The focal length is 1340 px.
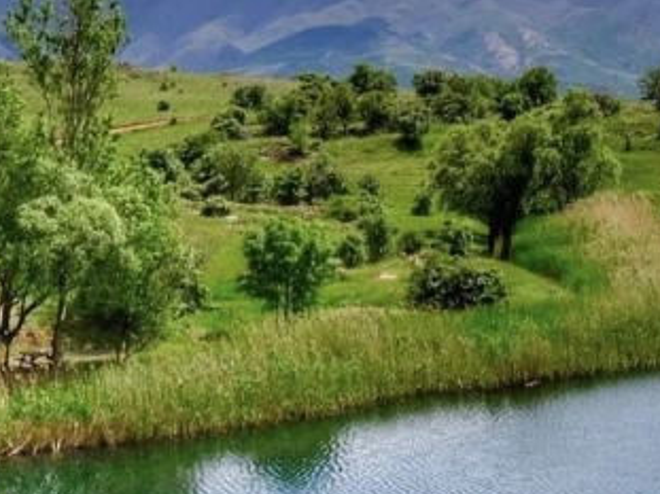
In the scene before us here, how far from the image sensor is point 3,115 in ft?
161

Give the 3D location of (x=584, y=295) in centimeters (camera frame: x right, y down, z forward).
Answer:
(1092, 209, 5973)

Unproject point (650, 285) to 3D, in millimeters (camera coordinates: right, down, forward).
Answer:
(13798, 1628, 60260)

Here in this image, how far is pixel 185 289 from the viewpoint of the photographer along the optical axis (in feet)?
193

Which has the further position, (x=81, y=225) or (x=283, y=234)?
(x=283, y=234)

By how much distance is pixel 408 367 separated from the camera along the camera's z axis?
170 feet

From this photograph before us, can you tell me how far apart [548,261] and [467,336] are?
19.8 m

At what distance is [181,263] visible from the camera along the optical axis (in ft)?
168

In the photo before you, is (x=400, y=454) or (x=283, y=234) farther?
(x=283, y=234)

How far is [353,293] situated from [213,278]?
25.2 feet

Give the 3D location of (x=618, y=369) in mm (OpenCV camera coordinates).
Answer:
(11528, 4938, 55902)

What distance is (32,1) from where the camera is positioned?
5235cm

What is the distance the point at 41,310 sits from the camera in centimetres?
6093

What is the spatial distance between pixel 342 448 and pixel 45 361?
43.4 ft

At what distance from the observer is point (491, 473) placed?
4440cm

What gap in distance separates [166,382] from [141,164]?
1180cm

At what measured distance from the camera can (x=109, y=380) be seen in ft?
151

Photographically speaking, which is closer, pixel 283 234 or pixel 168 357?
pixel 168 357

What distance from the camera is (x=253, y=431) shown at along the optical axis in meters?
48.2

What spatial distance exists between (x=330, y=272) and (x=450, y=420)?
12.2 m

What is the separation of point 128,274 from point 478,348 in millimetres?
14212
